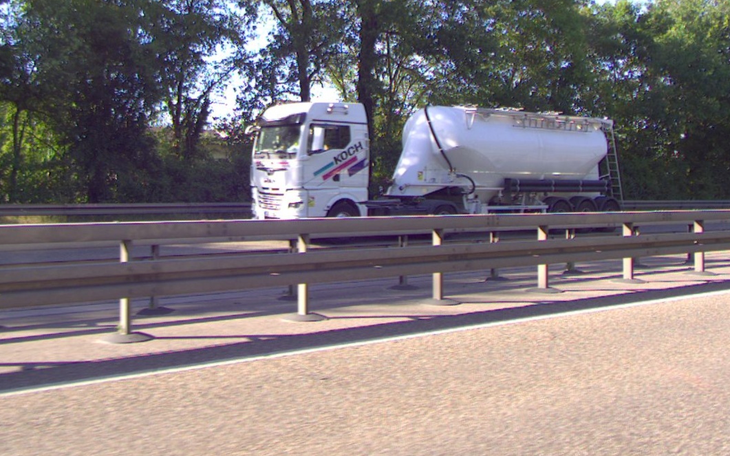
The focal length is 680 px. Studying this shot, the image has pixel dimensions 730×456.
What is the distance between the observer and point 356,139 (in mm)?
17465

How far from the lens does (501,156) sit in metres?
21.5

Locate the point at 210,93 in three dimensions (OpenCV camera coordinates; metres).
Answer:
(-7.64, -6.38, 32.56)

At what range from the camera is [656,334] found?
22.6 feet

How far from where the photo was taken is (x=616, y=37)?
134 feet

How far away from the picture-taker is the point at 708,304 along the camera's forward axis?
8701 millimetres

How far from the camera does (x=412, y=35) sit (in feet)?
84.4

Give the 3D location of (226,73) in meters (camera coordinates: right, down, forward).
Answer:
(-6.07, -6.46, 28.70)

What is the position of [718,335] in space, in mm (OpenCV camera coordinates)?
(3237, 936, 7075)

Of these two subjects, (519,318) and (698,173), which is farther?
(698,173)

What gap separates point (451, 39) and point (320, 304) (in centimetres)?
2115

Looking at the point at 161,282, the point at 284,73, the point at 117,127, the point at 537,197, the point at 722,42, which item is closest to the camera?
the point at 161,282

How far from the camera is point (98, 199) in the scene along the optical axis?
74.0ft

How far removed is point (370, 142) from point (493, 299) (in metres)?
10.1

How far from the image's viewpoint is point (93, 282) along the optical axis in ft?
18.3

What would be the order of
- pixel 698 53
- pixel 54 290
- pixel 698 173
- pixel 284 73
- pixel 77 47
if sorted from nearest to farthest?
pixel 54 290 < pixel 77 47 < pixel 284 73 < pixel 698 53 < pixel 698 173

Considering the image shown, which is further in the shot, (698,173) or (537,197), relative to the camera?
(698,173)

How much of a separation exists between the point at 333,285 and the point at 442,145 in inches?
450

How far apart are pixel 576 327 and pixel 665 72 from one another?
123 feet

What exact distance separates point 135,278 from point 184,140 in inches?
940

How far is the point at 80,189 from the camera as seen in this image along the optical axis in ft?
74.7

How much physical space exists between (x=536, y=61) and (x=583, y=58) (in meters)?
2.50

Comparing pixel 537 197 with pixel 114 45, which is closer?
pixel 114 45
